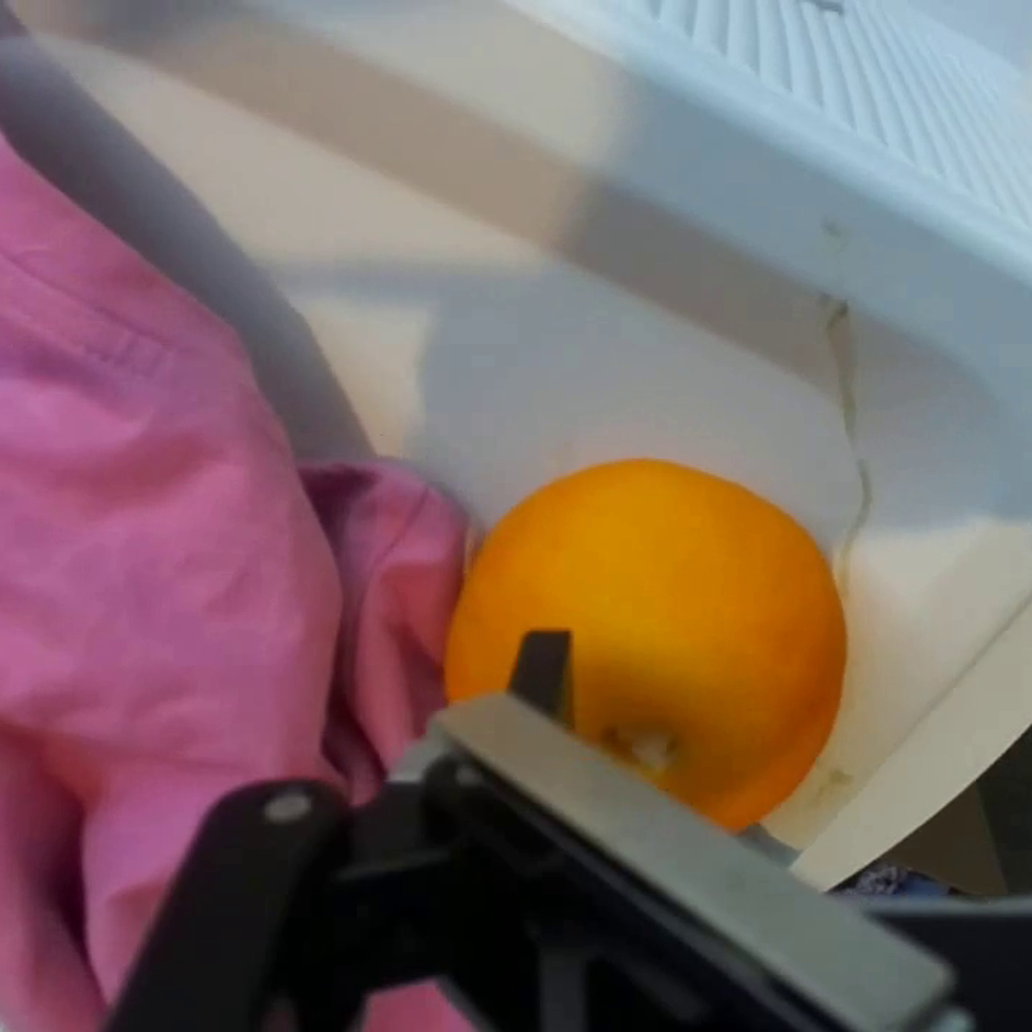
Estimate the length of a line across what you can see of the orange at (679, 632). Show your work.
Physical size ≈ 8.1 cm
Edges: (482, 540), (839, 706)
Size in pixels = sqrt((839 - 482)^2 + (706 - 540)^2) = 394 px
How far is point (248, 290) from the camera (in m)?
0.192
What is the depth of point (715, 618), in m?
0.193
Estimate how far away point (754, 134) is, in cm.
16.7
